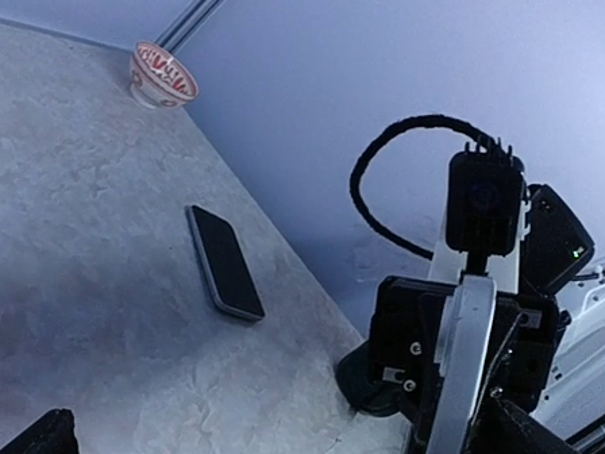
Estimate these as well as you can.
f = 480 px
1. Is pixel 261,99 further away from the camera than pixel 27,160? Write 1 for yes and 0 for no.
1
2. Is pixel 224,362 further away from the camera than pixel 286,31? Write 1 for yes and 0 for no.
0
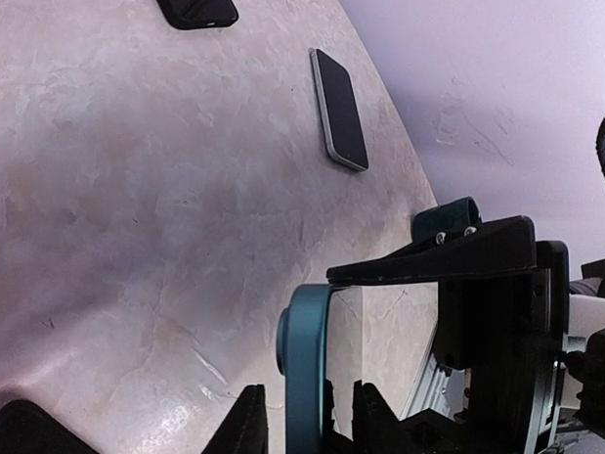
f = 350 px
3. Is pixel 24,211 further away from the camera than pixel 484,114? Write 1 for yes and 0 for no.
0
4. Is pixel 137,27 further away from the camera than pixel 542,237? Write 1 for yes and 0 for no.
0
